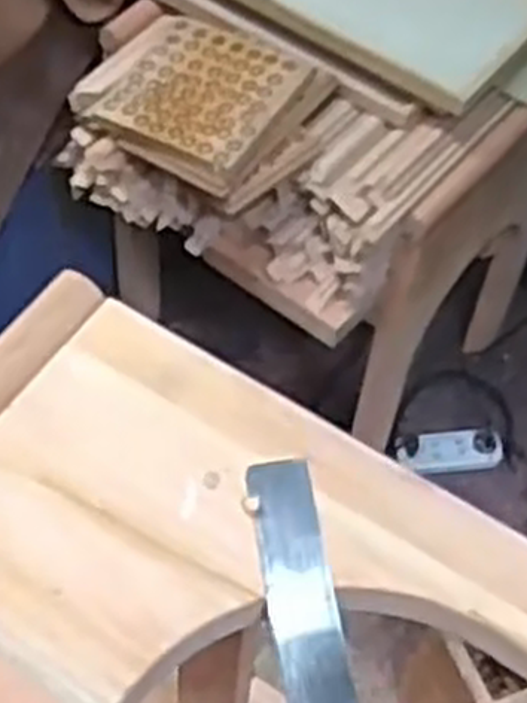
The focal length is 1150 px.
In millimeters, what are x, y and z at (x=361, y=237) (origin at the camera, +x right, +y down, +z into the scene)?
(106, -121, 1298)

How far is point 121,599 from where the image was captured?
0.561 m

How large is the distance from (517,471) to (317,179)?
2.263ft

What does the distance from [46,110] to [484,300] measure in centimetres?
76.0

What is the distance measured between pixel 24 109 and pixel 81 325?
925mm

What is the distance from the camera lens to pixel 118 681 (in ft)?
1.752

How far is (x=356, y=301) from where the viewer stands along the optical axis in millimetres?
1365

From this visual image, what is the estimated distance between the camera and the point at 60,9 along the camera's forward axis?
4.816ft

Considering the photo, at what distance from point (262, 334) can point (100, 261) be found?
366mm

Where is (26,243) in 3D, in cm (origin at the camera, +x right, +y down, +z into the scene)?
(-32.4, -14.3, 160.0)

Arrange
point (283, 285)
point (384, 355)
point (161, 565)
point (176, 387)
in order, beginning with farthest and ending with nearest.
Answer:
point (384, 355) → point (283, 285) → point (176, 387) → point (161, 565)

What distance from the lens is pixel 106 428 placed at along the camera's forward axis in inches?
24.10

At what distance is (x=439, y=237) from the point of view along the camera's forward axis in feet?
4.542

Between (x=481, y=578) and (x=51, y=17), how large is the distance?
108.9 centimetres

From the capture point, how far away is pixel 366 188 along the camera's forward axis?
4.342 feet

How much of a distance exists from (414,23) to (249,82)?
25.9 centimetres

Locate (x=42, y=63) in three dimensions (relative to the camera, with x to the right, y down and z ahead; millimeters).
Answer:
(-279, -355, 1510)

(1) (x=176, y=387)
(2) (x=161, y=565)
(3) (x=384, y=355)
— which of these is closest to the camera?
(2) (x=161, y=565)

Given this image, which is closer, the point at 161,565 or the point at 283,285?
the point at 161,565

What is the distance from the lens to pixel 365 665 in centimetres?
104.3

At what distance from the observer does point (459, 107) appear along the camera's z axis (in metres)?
1.372

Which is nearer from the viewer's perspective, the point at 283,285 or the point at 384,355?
the point at 283,285
